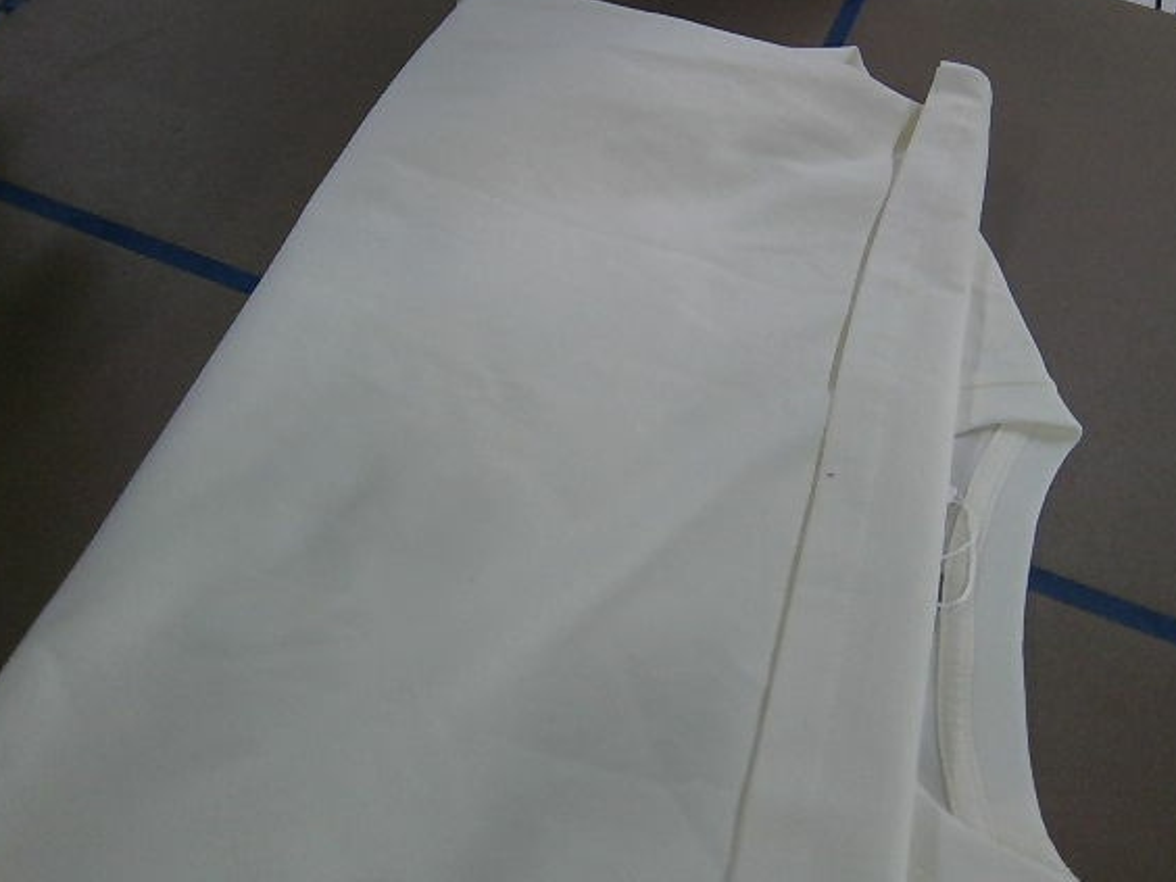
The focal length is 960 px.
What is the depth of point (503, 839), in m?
0.279
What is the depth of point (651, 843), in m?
0.281
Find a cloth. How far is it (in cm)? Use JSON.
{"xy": [576, 532], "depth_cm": 33.6}
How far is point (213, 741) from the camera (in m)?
0.286
